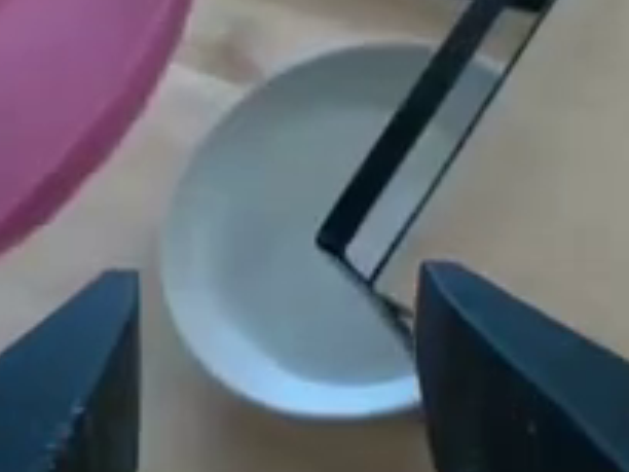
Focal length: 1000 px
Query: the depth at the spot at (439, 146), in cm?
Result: roughly 33 cm
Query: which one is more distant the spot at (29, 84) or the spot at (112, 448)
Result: the spot at (29, 84)
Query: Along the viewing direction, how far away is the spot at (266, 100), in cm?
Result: roughly 53 cm
